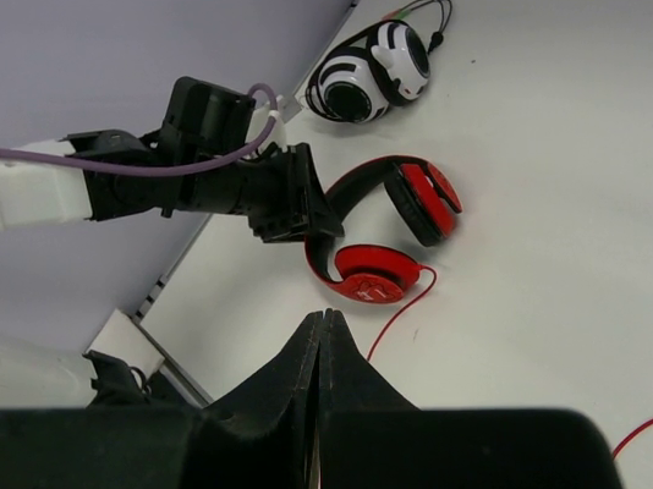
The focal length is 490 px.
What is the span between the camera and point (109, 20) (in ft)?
2.220

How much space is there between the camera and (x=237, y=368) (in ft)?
1.931

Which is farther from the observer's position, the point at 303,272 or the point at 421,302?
the point at 303,272

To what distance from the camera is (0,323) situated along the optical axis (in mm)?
704

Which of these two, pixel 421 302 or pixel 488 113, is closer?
pixel 421 302

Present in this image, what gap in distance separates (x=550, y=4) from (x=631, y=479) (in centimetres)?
53.9

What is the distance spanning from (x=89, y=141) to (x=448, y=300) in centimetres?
35.4

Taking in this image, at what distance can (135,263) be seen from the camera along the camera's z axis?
805 mm

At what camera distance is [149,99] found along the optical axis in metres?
0.742

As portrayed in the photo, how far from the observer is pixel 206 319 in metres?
0.667

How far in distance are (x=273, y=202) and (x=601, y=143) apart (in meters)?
0.335

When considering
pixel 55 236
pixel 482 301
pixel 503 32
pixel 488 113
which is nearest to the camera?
pixel 482 301

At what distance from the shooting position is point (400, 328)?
1.607 feet

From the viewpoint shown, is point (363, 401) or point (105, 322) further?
point (105, 322)

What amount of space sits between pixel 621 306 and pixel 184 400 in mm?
499

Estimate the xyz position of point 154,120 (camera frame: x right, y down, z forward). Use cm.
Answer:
(-26.4, -19.1, 75.6)

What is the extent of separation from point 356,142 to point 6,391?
488 millimetres

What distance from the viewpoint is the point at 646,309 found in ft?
1.215

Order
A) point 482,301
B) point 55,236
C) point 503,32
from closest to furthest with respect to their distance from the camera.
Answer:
1. point 482,301
2. point 503,32
3. point 55,236

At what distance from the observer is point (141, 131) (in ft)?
2.450

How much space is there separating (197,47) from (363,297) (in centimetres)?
51.0

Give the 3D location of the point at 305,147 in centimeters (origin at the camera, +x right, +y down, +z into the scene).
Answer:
(-2.3, -10.5, 52.7)

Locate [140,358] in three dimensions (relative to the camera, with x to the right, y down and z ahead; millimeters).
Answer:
(-270, 166, 702)
